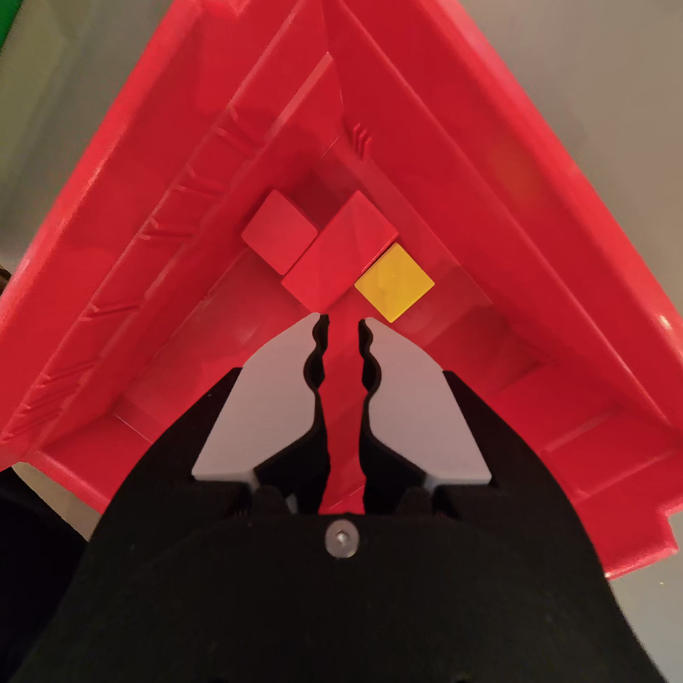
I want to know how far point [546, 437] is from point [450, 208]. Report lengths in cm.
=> Approximately 12.6 cm.
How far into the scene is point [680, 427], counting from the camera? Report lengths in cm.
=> The camera is 10.4 cm from point [680, 427].
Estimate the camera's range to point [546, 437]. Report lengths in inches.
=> Around 5.9 in.
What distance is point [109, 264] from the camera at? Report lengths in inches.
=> Depth: 4.2 in.
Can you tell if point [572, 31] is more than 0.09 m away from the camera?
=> yes
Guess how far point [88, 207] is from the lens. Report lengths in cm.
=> 8.3 cm from the camera.
